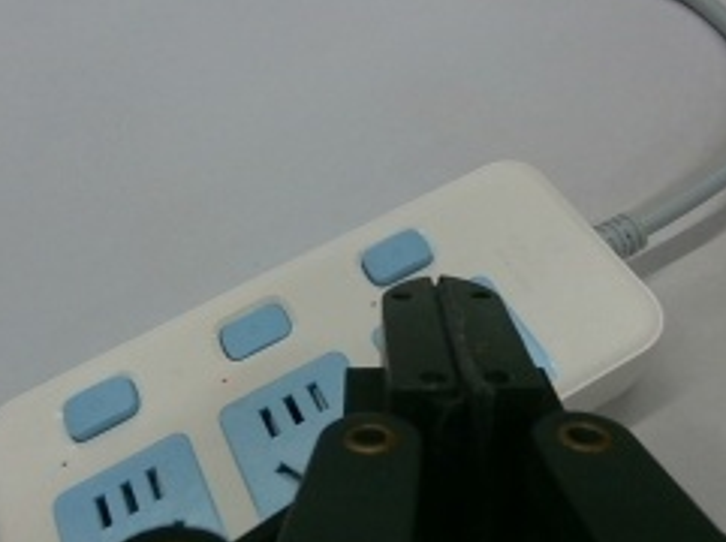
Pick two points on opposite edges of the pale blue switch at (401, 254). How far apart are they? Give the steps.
Physical size: about 1.8 cm
Edges: (366, 273), (425, 243)
Size in the image = sqrt((425 - 366)^2 + (273 - 243)^2) = 66 px
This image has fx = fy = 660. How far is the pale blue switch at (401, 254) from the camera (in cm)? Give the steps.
Distance from the camera = focal length * physical size / size in the image = 660 * 1.8 / 66 = 18.0 cm
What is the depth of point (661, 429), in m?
0.176
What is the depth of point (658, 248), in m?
0.207
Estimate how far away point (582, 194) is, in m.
0.221
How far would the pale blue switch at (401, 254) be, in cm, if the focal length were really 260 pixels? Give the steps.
Distance from the camera = focal length * physical size / size in the image = 260 * 1.8 / 66 = 7.1 cm
